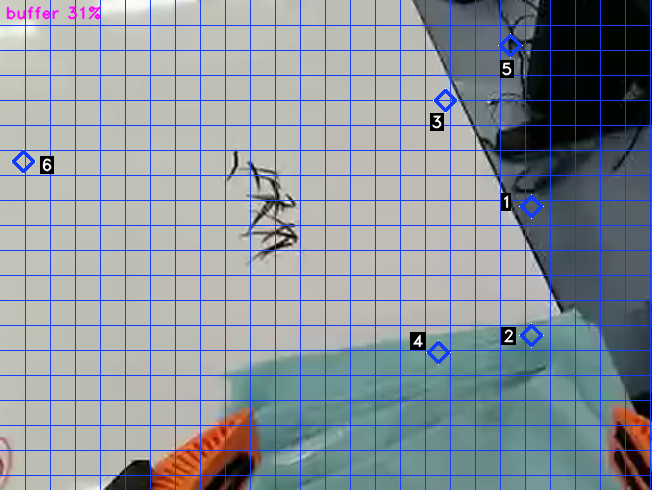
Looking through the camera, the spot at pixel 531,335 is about twenty-three centimetres away.
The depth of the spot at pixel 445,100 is thirty-nine centimetres.
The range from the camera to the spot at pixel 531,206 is one hundred twenty-three centimetres.
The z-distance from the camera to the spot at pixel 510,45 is one hundred sixty-two centimetres.
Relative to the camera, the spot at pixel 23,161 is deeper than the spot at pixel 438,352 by eighteen centimetres.
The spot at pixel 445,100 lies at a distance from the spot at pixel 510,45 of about one hundred forty-eight centimetres.
